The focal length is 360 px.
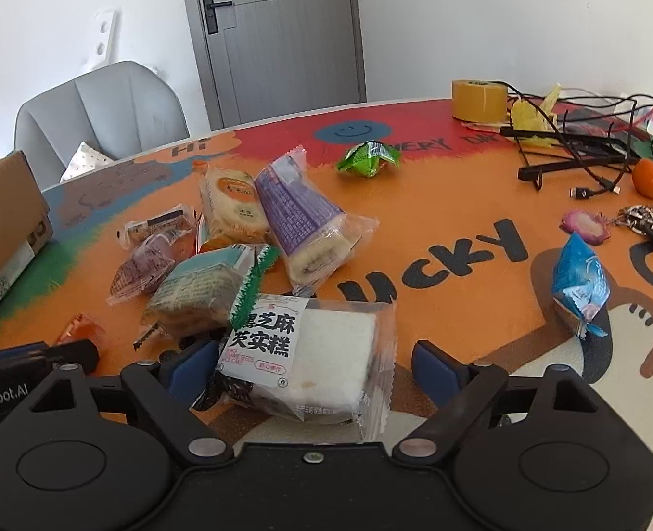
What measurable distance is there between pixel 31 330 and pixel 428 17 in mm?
1348

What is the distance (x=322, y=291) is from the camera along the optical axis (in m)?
0.20

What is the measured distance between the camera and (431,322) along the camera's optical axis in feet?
0.58

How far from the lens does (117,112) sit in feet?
2.47

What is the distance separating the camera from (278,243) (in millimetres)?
212

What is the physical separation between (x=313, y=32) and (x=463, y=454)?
6.361ft

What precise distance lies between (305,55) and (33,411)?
1923 mm

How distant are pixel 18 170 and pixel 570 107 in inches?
31.02

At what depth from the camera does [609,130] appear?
1.108 feet

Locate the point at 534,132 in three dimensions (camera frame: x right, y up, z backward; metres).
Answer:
(0.240, 0.150, -0.342)

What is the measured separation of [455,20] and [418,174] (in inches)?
37.19

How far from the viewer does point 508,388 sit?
81mm

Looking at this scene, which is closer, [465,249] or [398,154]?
[465,249]

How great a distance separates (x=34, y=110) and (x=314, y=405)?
95.3 centimetres

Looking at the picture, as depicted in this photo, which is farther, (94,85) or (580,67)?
(94,85)

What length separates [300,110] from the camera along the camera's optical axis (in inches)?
71.05

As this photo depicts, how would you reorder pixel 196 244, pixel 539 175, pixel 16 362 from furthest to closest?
pixel 539 175 > pixel 196 244 > pixel 16 362

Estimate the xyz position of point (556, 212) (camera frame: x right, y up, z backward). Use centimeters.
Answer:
(18.3, 4.1, -24.2)

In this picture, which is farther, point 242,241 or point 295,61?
point 295,61

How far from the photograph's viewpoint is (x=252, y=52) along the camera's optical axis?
1.55 metres

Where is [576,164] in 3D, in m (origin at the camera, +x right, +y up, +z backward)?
(0.253, 0.099, -0.288)

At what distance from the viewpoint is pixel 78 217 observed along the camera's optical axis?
320mm

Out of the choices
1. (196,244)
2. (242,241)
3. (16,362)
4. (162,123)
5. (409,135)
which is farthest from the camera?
(162,123)
